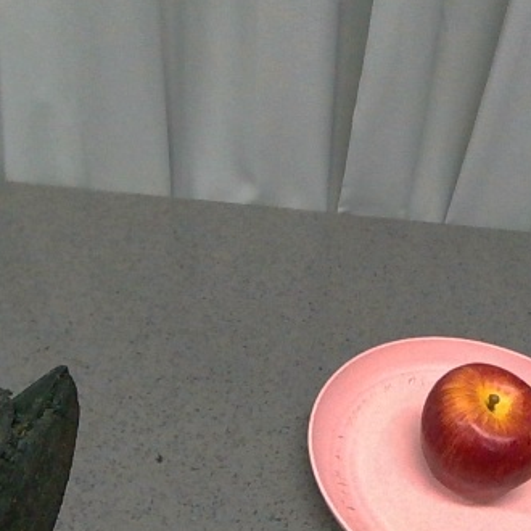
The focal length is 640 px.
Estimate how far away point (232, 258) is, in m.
0.661
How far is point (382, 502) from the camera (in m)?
0.412
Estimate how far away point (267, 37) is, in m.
0.654
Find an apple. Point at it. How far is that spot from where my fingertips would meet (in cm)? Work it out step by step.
Where the fingertips would meet: at (345, 390), depth ≈ 10.2 cm
Apple: at (483, 415), depth ≈ 38.8 cm
Ahead = object depth - fingertip depth = 38.8 - 10.2 = 28.6 cm
Right of the fingertips ≈ 11.2 cm
Down from the fingertips ≈ 6.8 cm
Total distance = sqrt(ahead^2 + right^2 + down^2) = sqrt(28.6^2 + 11.2^2 + 6.8^2) = 31.5 cm
